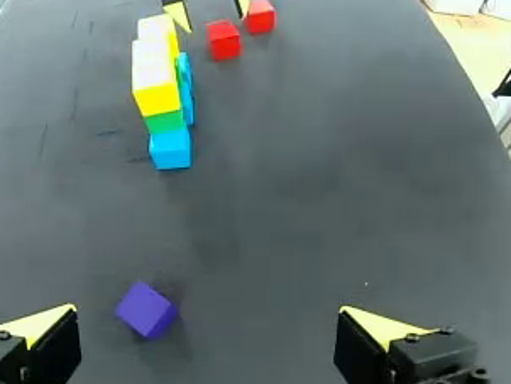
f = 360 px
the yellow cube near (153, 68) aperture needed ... 0.033 meters
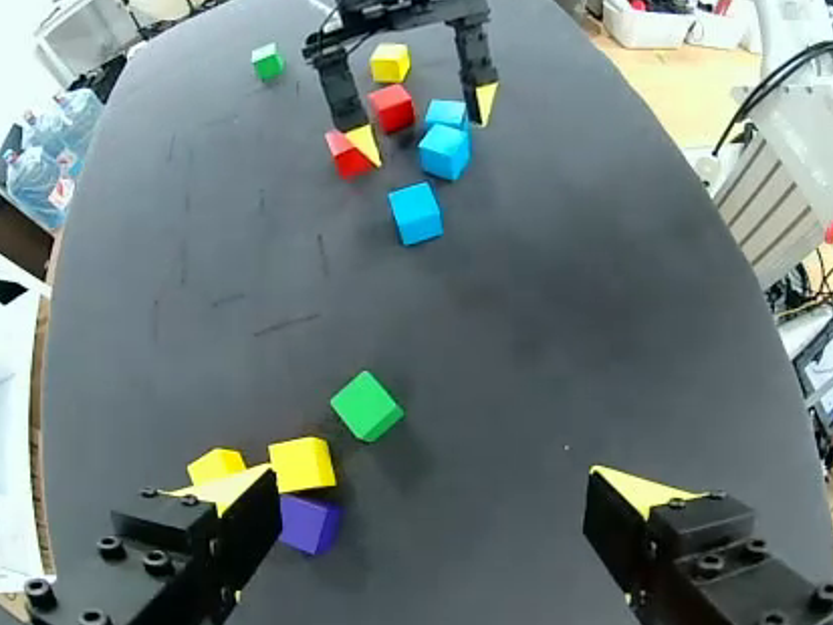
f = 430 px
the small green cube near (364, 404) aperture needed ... 0.031 meters
